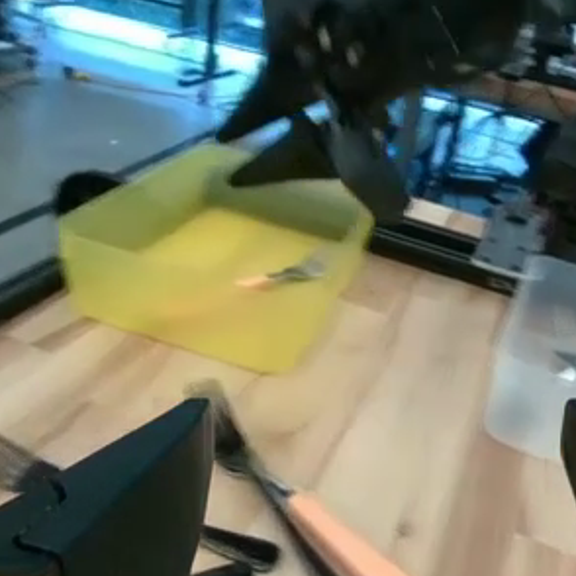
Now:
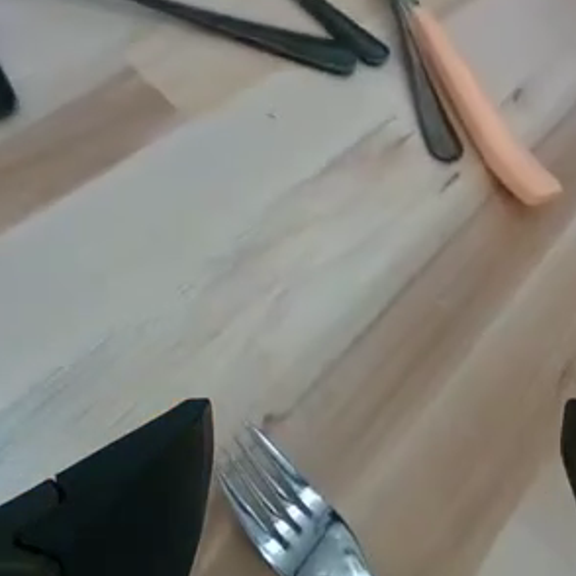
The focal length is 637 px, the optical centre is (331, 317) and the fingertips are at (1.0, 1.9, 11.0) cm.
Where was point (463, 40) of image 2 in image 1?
[338, 503]
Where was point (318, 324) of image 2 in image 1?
out of view
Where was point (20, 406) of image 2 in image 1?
out of view
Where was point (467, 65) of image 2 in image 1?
[351, 530]
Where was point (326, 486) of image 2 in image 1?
out of view
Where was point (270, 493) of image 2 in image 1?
out of view
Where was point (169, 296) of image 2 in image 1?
out of view
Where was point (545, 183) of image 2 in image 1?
out of view
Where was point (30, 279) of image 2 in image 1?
out of view
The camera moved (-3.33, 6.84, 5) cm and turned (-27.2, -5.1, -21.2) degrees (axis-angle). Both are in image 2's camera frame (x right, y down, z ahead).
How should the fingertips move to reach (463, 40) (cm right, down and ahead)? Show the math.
Same point in image 1: (338, 503)
Lens distortion: small
Without the rotation = (338, 503) rotated by (27.2, 5.1, 21.2) degrees = (383, 202)
Parallax in y = 202 - 40 = 162 px
Pixels from centre = 202 - 317 = -115 px
Depth = (focal length · move down - pixels from centre · move ahead) / parallax = (637 · 6.84 - (-115) · 5) / 162 = (4357.08 - (-575)) / 162 = 4932.08 / 162 = 30.4 cm
Right of the camera = (x - centre x) · depth / focal length = (463 - 331) · 30.4 / 637 = 6.3 cm
Down from the camera = (y - centre y) · depth / focal length = (40 - 317) · 30.4 / 637 = -13.2 cm
Offset = (right, down, depth) - fingertips = (6.3, -13.2, 30.4) - (1.0, 1.9, 11.0) = (5.3, -15.1, 19.4) cm
Would the fingertips close on that exact spot? no
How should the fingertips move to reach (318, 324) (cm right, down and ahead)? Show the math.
Same point in image 1: out of view, so can't triangulate
Estimated depth ≈ 21.2 cm
Right of the camera = (x - centre x) · depth / focal length = (318 - 331) · 21.2 / 637 = -0.4 cm
Down from the camera = (y - centre y) · depth / focal length = (324 - 317) · 21.2 / 637 = 0.2 cm
Offset = (right, down, depth) - fingertips = (-0.4, 0.2, 21.2) - (1.0, 1.9, 11.0) = (-1.4, -1.7, 10.2) cm
Would the fingertips close on that exact spot? no
